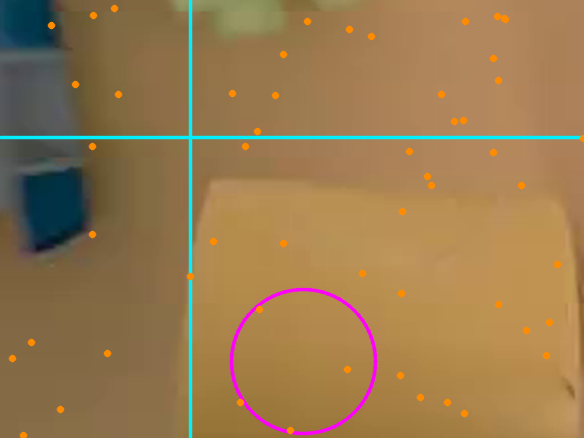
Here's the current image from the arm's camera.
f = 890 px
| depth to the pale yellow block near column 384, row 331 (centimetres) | 7.5 |
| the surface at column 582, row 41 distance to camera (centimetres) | 16.2 |
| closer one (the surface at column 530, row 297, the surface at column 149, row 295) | surface at column 530, row 297 |
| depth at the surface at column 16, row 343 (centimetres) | 19.1 |
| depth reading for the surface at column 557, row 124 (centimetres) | 16.6 |
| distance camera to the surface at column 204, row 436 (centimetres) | 7.6 |
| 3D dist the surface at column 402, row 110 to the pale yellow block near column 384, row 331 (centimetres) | 10.0 |
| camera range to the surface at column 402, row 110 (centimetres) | 17.0 |
